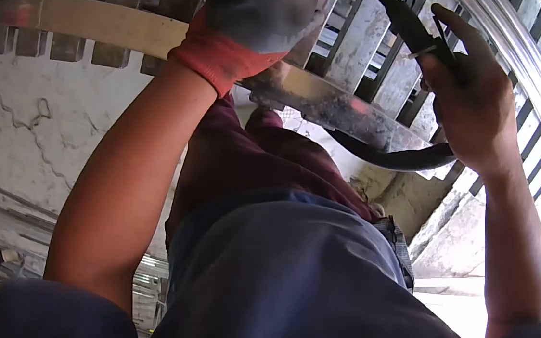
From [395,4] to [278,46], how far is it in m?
0.13

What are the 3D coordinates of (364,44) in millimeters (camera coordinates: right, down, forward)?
(117, -166, 348)

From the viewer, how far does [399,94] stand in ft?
1.26

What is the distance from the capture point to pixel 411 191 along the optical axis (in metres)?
1.36

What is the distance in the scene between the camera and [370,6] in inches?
12.60

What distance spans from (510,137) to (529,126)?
1.170 feet

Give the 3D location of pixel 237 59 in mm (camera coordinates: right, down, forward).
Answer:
(-33, -107, 272)

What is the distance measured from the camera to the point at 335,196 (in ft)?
1.84

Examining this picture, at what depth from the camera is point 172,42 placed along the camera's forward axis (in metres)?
0.31

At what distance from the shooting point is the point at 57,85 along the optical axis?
107.3cm

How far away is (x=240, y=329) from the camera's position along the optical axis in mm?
192

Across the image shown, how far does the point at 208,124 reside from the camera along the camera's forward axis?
0.85 meters

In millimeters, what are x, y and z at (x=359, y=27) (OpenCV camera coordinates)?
(107, -185, 335)

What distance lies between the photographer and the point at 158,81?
26.1cm

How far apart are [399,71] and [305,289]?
1.014 feet
